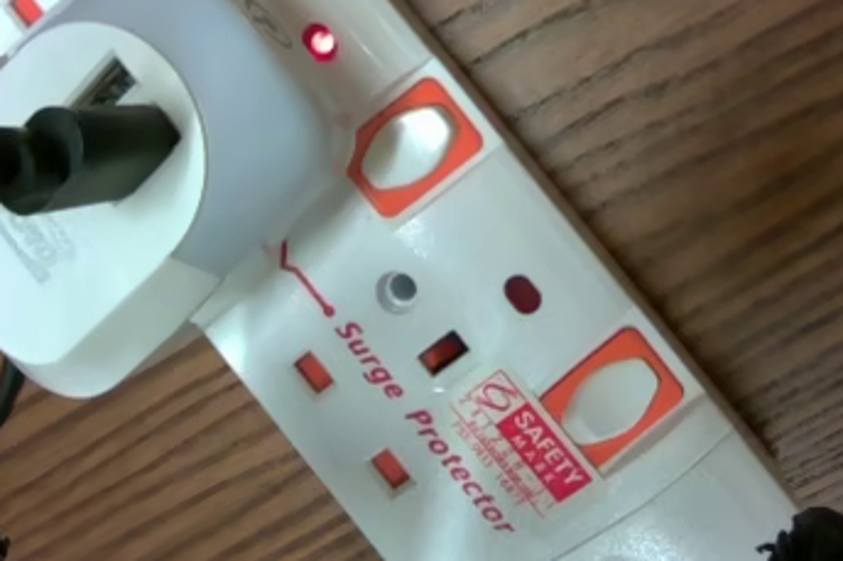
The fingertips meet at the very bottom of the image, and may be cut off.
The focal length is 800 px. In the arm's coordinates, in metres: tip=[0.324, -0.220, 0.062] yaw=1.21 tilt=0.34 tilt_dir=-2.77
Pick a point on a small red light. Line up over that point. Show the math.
Small red light: pixel (319, 37)
Spot straight below the gripper: (461, 413)
Offset right in the image: about -0.025 m
Offset up in the image: about 0.063 m
Image right, in the arm's axes = (cos(yaw), sin(yaw)) = (cos(1.21), sin(1.21)) = (0.353, 0.936)
Image up, in the arm's axes = (-sin(yaw), cos(yaw)) = (-0.936, 0.353)
Move = offset right * image right + offset up * image up = -0.025 * (0.353, 0.936) + 0.063 * (-0.936, 0.353) = (-0.068, -0.001) m
New position = tip + move = (0.324, -0.220) + (-0.068, -0.001) = (0.256, -0.221) m
Distance to move = sqrt((-0.068)^2 + (-0.001)^2) = 0.068 m
Lined up before the move (within 0.02 m)? 0.068 >= 0.02, so no
